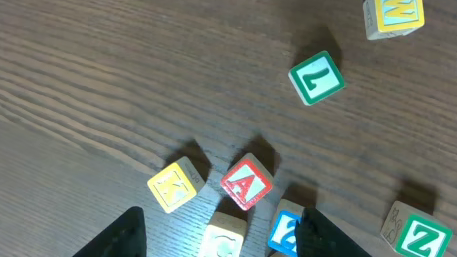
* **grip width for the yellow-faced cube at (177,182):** 38 mm
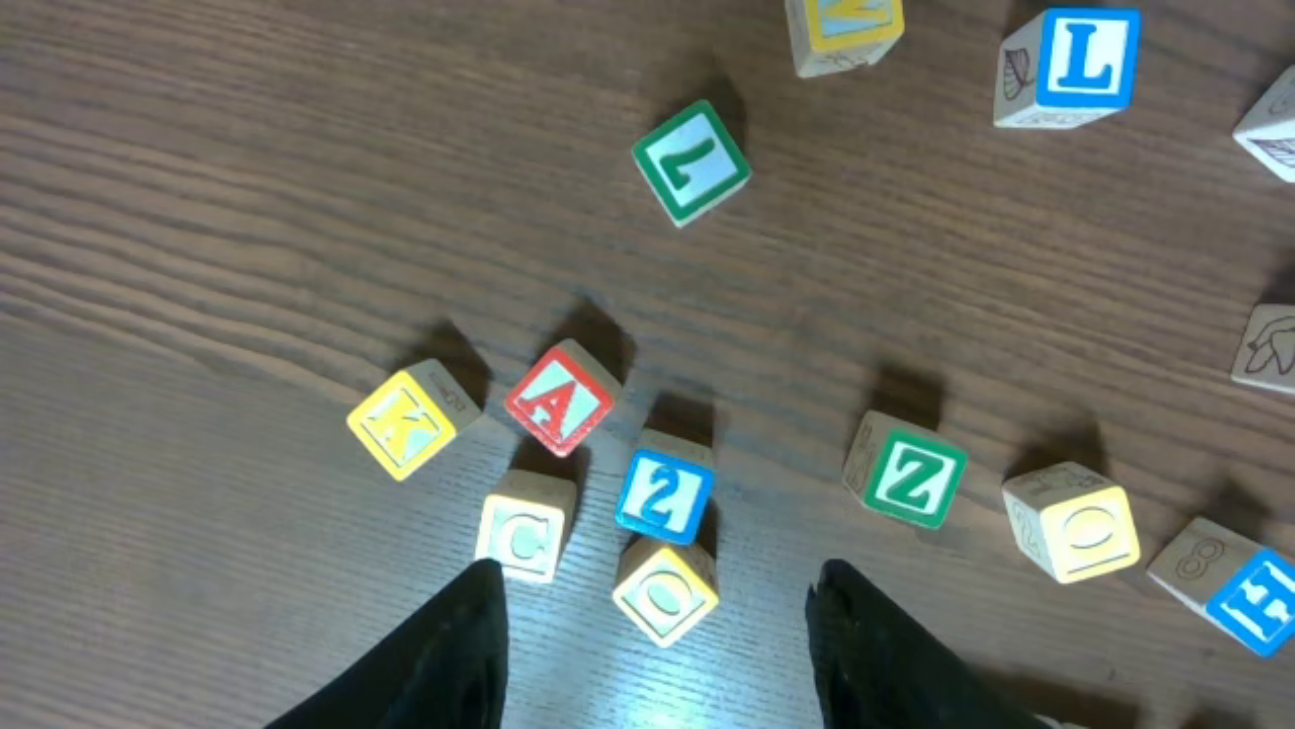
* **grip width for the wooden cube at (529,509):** 31 mm
